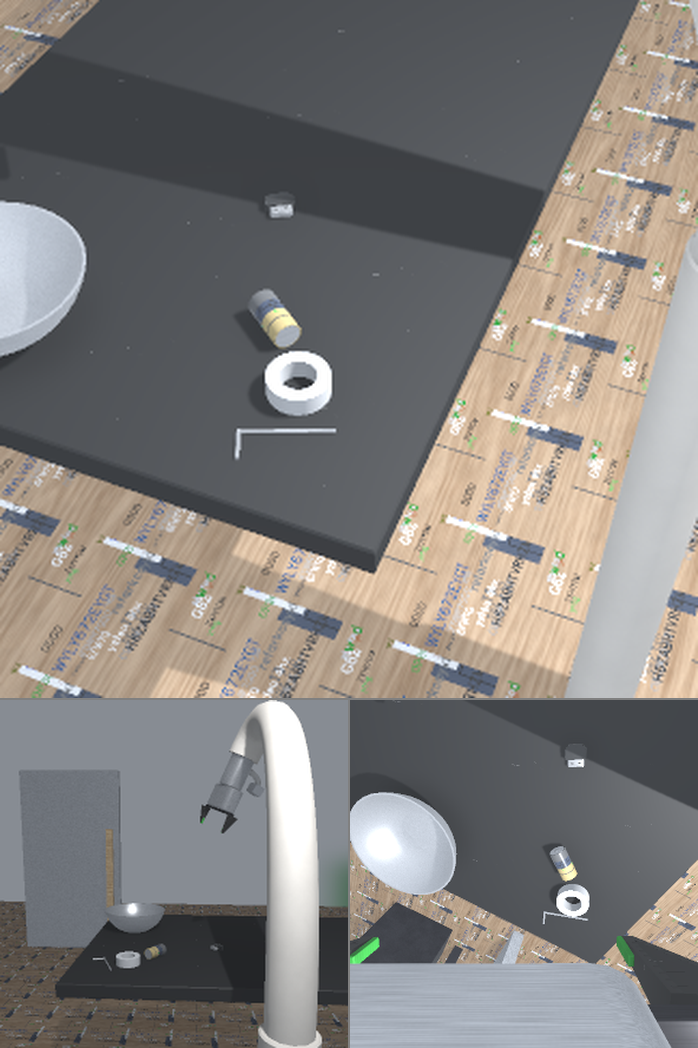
How distant is the bowl at pixel column 402, row 842 from the hex key at pixel column 562, row 916 in inches? No need to be exact. Digits only.
=> 12
How far into the scene is the hex key at pixel column 562, row 916, counting from the camera in inches? No need to be exact. Digits only.
=> 20
Which is the closer of the two, the plug at pixel column 576, row 754 or the bowl at pixel column 402, row 842?
=> plug
farther from camera: point column 535, row 712 or the battery at pixel column 562, row 863?
=> battery at pixel column 562, row 863
checking depth order, point column 582, row 734 or point column 407, row 871 nearer the camera?
=> point column 582, row 734
Does point column 467, row 939 appear deeper in the image than point column 598, row 817?
=> yes
I need to know if point column 412, row 816 is closer than 10 inches to the camera.
=> no
Compute the depth of point column 353, row 904 in camera coordinates. [inches] No need to be exact. Digits only.
=> 82
